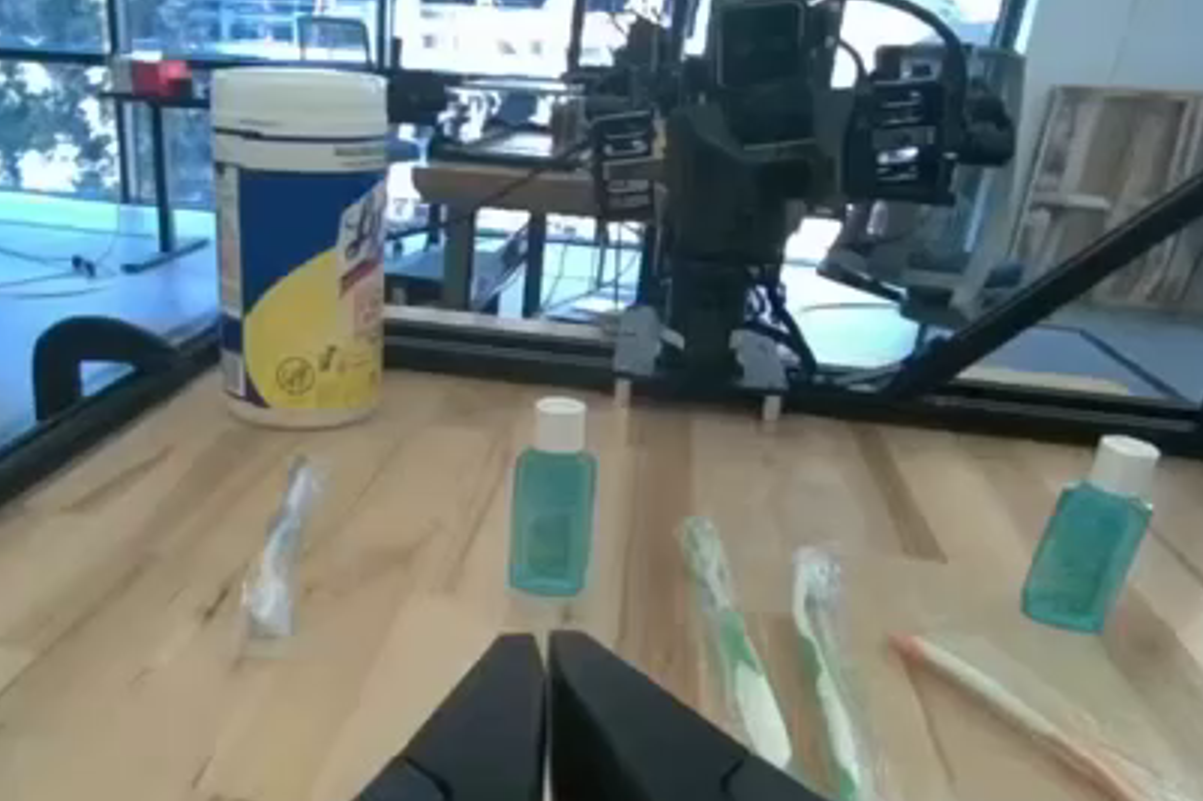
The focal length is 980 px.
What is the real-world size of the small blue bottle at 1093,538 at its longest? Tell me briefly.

close to 92 mm

